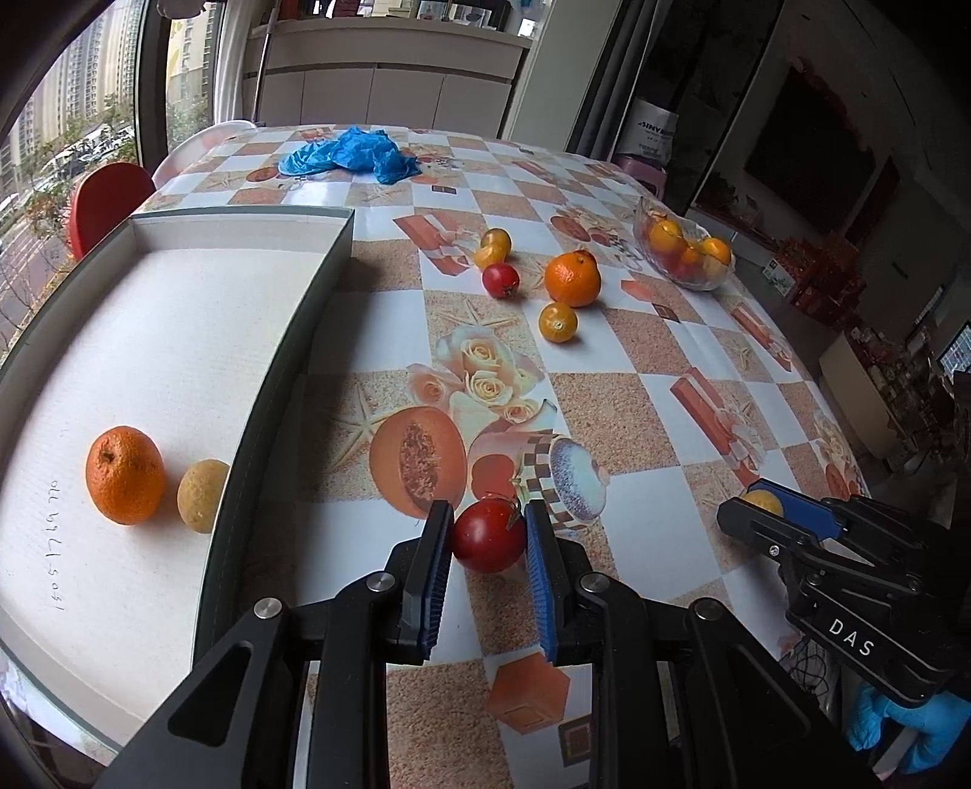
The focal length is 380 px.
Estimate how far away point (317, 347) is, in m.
0.178
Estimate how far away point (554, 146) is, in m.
1.303
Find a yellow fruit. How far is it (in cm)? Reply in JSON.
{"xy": [202, 495], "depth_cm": 9.7}
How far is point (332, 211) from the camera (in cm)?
20.2
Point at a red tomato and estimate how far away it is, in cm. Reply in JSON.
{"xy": [487, 536], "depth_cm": 10.9}
